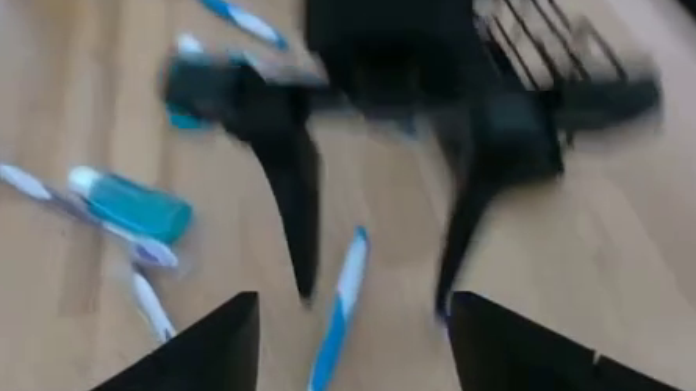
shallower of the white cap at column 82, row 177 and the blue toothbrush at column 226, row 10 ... the white cap
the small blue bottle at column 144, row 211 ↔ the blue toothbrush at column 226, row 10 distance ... 24 cm
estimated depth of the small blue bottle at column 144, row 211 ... 35 cm
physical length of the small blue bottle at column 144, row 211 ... 9 cm
